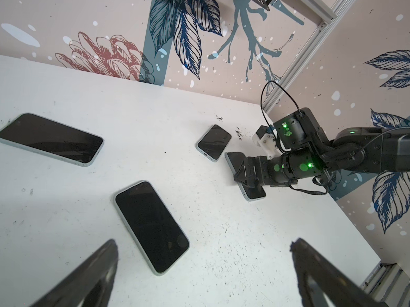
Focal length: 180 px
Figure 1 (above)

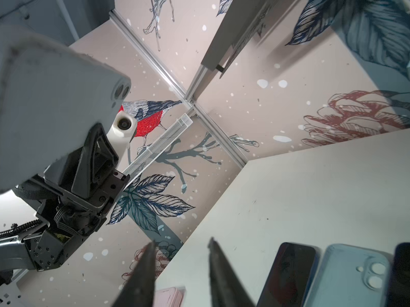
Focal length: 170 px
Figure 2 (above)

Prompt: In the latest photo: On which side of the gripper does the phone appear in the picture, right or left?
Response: Right.

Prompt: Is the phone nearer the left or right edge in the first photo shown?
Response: Left.

